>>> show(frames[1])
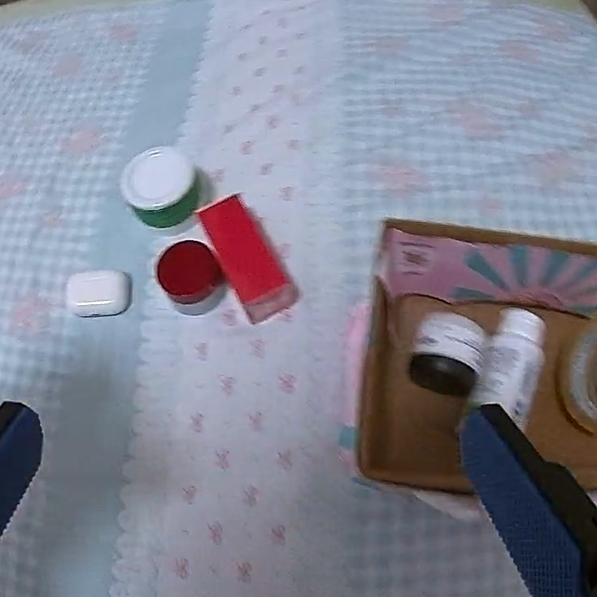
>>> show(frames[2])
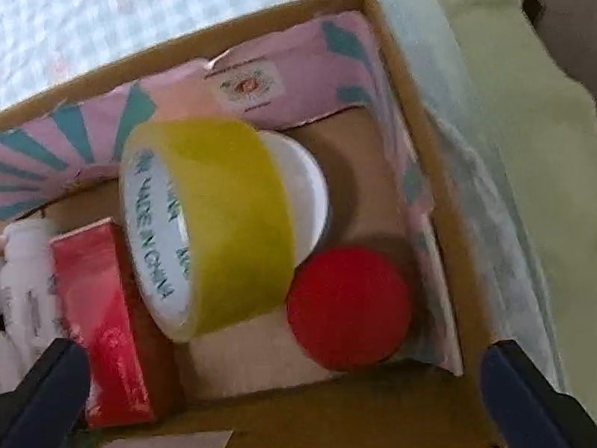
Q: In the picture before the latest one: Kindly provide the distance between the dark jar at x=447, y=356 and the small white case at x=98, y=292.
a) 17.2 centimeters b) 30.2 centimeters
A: b
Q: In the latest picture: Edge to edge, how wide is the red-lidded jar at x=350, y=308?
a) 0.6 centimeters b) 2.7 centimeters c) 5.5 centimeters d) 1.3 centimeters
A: c
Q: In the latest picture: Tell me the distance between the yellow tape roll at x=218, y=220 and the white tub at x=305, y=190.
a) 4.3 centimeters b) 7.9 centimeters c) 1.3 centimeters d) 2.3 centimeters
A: a
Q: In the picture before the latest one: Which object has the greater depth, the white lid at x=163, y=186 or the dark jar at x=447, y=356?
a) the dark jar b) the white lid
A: b
